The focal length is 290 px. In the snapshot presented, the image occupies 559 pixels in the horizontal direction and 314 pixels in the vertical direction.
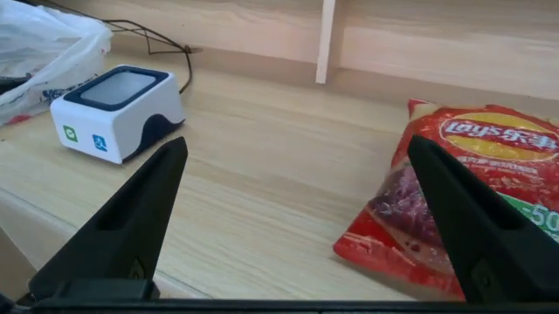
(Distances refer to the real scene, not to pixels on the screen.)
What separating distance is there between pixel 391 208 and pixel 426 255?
37 millimetres

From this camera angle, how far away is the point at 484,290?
77 mm

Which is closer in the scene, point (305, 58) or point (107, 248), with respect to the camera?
point (107, 248)

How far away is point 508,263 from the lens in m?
0.068

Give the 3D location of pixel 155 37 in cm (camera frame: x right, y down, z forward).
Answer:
(-31.3, -31.4, 72.1)

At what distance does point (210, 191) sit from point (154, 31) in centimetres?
59.0

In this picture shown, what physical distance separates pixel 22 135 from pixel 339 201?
1.298ft

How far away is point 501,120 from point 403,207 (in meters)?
0.134

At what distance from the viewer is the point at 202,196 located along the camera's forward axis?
275 millimetres

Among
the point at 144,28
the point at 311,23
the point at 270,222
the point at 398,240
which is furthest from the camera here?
the point at 144,28

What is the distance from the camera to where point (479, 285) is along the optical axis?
0.259 ft

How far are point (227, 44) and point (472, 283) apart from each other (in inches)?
26.63

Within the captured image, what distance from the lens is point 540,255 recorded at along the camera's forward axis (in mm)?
67

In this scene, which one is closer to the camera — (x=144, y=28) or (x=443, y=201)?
(x=443, y=201)

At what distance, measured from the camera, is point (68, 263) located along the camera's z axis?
6.5 cm

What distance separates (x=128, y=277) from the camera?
7.3cm

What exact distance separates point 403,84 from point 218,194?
39.3 cm

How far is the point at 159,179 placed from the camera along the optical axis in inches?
3.62

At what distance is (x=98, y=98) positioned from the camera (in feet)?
1.020

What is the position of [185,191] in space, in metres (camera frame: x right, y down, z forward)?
(-0.091, 0.030, 0.280)

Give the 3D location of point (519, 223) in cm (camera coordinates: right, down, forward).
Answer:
(6.4, 1.7, 7.6)

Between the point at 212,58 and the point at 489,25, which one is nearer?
the point at 489,25

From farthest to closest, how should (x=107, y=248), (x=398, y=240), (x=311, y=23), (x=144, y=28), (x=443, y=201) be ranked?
(x=144, y=28) → (x=311, y=23) → (x=398, y=240) → (x=443, y=201) → (x=107, y=248)
